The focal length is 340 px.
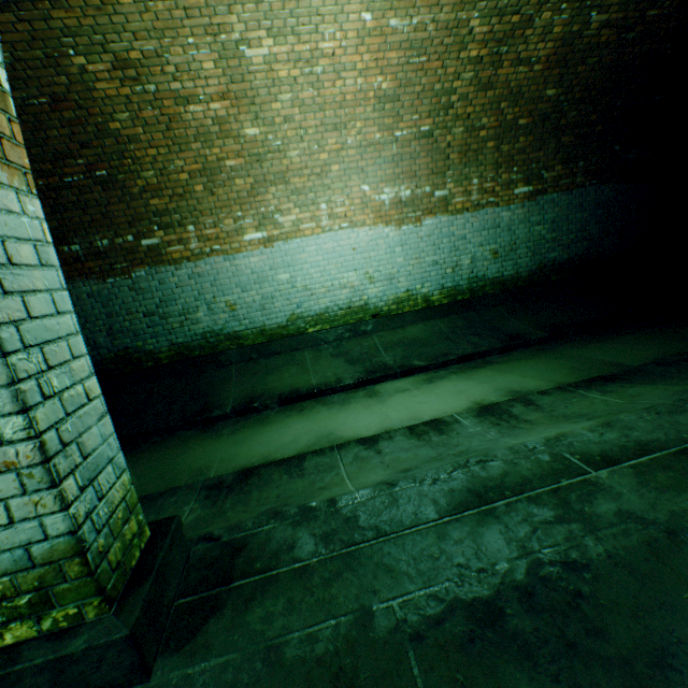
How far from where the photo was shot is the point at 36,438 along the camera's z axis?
112 cm

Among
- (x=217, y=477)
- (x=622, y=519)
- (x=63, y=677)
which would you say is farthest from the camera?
(x=217, y=477)

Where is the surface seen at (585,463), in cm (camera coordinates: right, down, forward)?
(136, 68, 194)

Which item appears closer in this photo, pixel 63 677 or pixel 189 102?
pixel 63 677

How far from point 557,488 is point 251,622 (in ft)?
5.23

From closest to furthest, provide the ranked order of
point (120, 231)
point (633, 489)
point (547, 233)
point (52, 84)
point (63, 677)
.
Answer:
point (63, 677), point (633, 489), point (52, 84), point (120, 231), point (547, 233)

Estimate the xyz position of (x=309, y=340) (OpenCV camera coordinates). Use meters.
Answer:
(-0.63, -0.07, 6.19)

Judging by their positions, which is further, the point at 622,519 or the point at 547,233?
the point at 547,233

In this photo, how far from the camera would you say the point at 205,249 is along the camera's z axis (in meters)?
5.66

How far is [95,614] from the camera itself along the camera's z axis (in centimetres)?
128

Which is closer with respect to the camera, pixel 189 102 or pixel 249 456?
pixel 249 456

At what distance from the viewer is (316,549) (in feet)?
5.57

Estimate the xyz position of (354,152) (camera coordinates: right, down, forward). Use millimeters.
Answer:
(167, -3129, 5609)

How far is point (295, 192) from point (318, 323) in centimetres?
222

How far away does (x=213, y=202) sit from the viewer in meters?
5.48

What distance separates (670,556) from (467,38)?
620cm

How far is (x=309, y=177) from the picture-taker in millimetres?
5641

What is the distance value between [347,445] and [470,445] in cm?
113

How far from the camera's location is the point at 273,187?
559 centimetres

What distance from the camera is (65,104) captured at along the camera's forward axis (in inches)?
170

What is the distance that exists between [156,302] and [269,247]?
2077 millimetres

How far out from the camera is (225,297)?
589 cm

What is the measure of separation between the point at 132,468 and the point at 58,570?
123 inches
